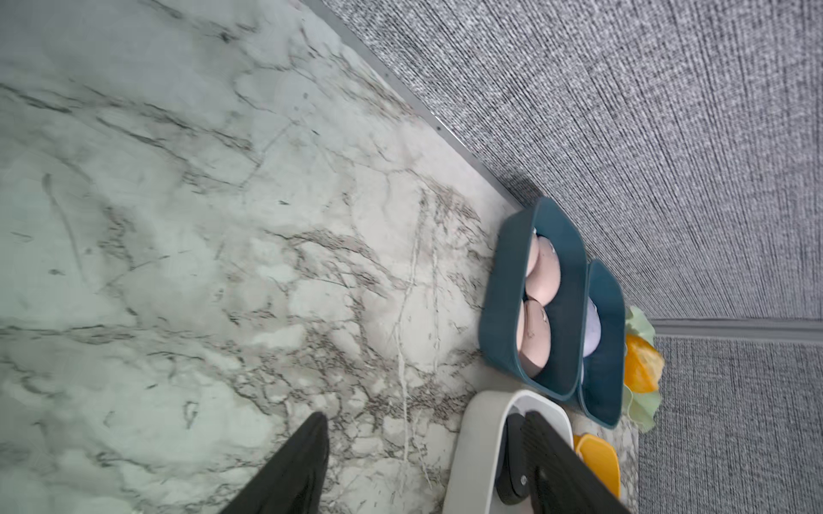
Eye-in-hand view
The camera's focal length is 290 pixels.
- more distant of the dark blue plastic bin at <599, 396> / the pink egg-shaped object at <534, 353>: dark blue plastic bin
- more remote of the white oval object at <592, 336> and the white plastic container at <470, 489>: white oval object
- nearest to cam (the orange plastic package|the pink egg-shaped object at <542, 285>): pink egg-shaped object
